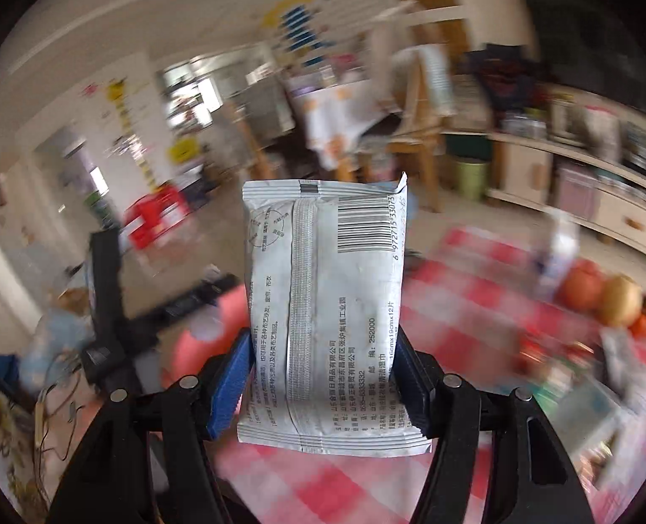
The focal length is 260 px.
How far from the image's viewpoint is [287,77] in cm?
102.3

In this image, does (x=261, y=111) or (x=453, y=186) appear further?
(x=453, y=186)

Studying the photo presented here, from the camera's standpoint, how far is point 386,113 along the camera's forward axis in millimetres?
1130

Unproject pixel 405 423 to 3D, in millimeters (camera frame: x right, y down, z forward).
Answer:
(35, 68, 89)

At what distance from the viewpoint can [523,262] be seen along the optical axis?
0.348 metres

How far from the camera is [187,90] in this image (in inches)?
116.47

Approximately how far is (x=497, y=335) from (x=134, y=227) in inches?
124.28

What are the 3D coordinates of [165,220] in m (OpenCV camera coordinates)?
(-1.781, -0.473, 2.508)

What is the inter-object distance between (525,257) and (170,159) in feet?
11.142

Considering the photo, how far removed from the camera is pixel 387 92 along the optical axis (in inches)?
37.77

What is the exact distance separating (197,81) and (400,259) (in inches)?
181.17

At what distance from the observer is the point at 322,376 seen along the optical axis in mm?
99

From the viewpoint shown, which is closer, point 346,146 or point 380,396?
point 380,396

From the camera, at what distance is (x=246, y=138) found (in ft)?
4.675

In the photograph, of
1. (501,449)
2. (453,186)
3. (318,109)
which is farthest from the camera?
(453,186)

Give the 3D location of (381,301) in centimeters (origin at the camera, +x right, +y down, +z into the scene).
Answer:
(2.3, 1.5, 9.9)

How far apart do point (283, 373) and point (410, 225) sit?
4.405 ft

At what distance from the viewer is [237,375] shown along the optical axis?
0.090 meters

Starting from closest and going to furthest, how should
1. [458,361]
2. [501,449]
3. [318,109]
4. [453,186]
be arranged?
[501,449] < [458,361] < [318,109] < [453,186]

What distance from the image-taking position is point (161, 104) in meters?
2.388

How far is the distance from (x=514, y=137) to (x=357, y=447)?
1.388m

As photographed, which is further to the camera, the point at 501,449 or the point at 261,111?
the point at 261,111

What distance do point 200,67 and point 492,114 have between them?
13.870 ft
